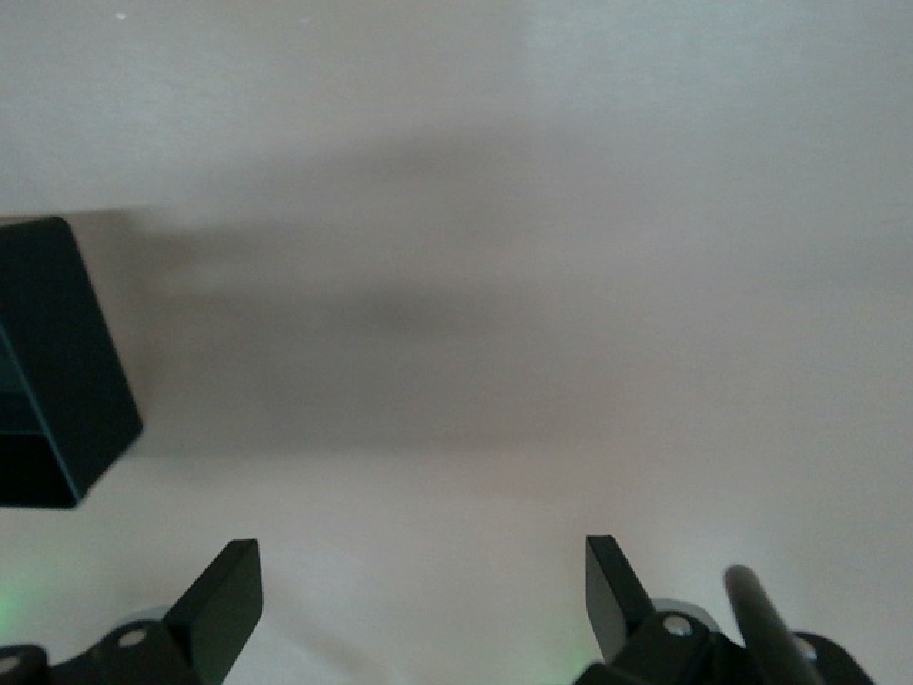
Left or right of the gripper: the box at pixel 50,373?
Left.
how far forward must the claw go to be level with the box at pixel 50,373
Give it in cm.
27.7cm.
